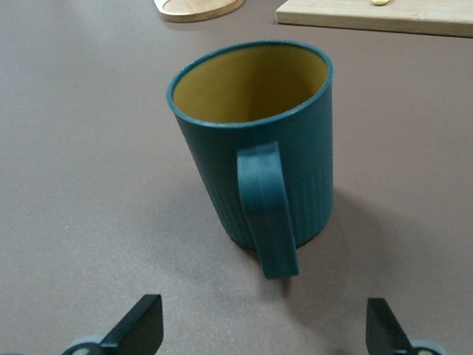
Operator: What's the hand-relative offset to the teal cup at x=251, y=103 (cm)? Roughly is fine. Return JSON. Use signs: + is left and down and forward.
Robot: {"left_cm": 1, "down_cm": -11, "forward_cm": 6}
